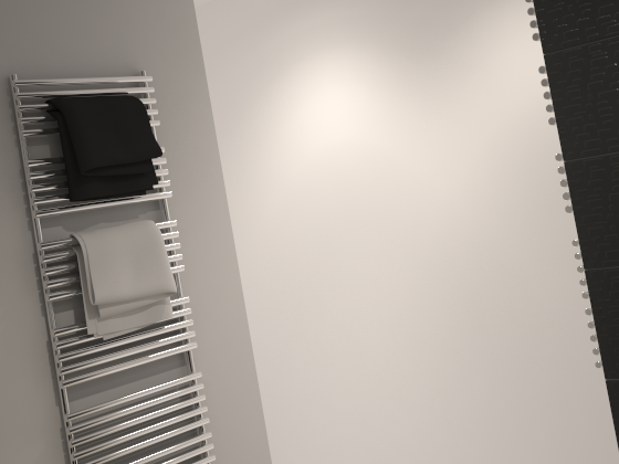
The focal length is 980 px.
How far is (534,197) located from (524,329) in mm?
552

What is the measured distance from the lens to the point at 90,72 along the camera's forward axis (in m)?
2.88

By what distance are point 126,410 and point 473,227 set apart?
1861 millimetres

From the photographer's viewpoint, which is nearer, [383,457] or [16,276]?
[16,276]

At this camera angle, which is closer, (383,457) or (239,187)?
(383,457)

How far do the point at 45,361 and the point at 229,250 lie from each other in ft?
2.42

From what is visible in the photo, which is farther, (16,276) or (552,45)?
(16,276)

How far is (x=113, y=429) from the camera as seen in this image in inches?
109

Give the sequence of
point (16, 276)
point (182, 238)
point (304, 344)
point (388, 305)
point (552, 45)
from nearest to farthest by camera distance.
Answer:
point (552, 45), point (16, 276), point (182, 238), point (388, 305), point (304, 344)

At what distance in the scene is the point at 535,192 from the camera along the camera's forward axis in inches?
154

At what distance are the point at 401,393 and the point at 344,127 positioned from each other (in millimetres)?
1245

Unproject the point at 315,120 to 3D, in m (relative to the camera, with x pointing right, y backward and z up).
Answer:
(0.03, -4.66, 0.53)

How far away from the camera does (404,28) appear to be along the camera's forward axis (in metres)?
4.22

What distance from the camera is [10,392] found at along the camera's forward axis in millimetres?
2617

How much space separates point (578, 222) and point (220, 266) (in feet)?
3.92

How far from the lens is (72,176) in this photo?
271cm

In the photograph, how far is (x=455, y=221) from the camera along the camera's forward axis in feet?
13.8

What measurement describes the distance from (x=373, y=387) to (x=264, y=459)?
4.90 ft

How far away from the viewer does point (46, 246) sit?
2678 mm

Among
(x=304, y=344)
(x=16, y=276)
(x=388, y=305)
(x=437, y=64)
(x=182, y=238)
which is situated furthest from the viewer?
(x=304, y=344)

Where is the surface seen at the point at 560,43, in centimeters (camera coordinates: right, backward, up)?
(64, -244, 48)

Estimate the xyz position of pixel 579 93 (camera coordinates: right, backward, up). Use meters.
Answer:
(0.68, -2.43, 0.35)

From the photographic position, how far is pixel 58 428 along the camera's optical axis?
2708mm
